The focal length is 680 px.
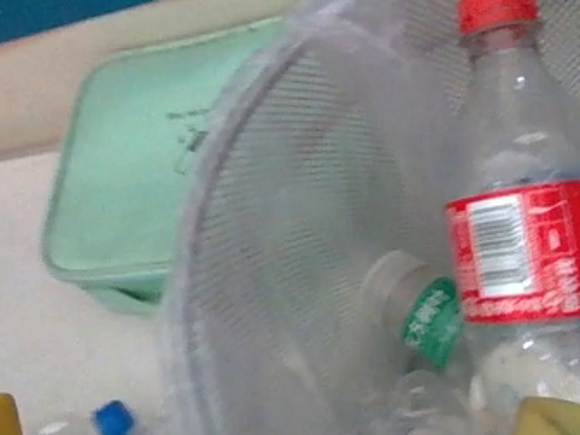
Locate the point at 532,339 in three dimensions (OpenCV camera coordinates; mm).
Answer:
(81, 41, 233)

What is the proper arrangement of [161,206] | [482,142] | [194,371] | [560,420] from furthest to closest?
[161,206], [482,142], [194,371], [560,420]

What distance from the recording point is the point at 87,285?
1.690ft

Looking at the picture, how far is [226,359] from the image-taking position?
0.239 metres

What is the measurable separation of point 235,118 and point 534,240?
0.367ft

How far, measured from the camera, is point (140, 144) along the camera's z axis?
0.545 m

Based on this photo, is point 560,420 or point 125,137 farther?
point 125,137

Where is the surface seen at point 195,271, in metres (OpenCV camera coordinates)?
(-0.034, 0.019, 0.242)

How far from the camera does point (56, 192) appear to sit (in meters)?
0.548

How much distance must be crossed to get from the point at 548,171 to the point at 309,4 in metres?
0.111

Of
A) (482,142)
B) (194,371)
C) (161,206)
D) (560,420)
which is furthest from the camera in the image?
(161,206)

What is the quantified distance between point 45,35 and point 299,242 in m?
0.424

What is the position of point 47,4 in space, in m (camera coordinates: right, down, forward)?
(-0.208, -0.183, 0.564)

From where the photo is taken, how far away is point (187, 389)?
0.708 ft

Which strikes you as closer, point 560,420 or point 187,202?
point 560,420

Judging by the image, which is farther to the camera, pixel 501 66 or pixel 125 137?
pixel 125 137

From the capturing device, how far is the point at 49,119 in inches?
27.86

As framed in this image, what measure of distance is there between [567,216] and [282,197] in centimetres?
10.3

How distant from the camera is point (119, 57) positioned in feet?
1.971

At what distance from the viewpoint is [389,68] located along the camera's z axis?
0.877 feet

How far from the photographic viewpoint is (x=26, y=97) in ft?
2.220

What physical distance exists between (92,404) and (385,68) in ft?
1.323

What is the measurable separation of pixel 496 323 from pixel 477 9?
11.9cm
